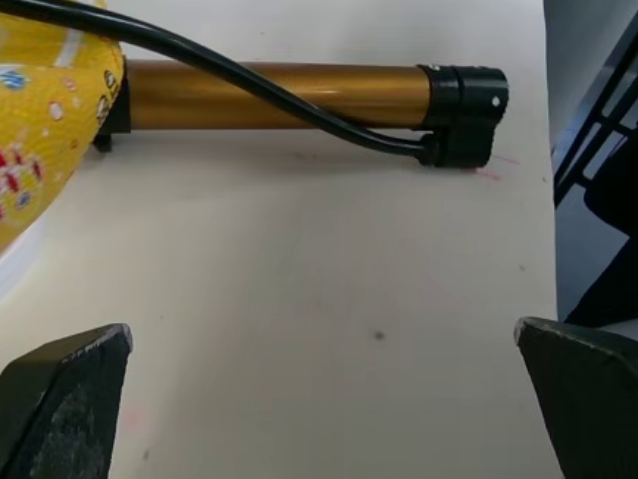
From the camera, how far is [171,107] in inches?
9.26

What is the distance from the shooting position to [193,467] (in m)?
0.148

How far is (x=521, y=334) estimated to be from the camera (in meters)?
0.104

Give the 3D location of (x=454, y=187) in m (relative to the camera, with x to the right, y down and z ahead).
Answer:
(0.061, -0.023, 0.270)

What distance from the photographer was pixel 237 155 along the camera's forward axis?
252mm

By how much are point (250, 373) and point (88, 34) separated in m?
0.115

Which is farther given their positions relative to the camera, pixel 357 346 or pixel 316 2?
pixel 316 2

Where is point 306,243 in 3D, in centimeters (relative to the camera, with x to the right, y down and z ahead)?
(-0.5, 0.2, 22.2)

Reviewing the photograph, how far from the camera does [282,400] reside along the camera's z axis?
16.9cm

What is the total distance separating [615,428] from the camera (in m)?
0.077

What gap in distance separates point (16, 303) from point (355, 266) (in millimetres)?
118

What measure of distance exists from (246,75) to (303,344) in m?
0.103

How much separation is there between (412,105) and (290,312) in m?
0.116

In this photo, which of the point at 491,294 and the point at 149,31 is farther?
the point at 491,294

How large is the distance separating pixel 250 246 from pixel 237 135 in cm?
6.9

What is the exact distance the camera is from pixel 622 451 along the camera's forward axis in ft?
0.246

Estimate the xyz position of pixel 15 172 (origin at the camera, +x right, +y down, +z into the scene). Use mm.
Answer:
(-78, -17, 144)

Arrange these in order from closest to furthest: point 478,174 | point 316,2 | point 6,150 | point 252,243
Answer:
point 6,150
point 252,243
point 478,174
point 316,2

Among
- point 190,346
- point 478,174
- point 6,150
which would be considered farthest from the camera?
point 478,174

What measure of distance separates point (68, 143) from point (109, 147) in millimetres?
78

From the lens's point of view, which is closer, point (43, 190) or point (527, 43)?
point (43, 190)

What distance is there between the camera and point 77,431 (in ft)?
0.236

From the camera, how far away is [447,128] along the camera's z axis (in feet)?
0.891
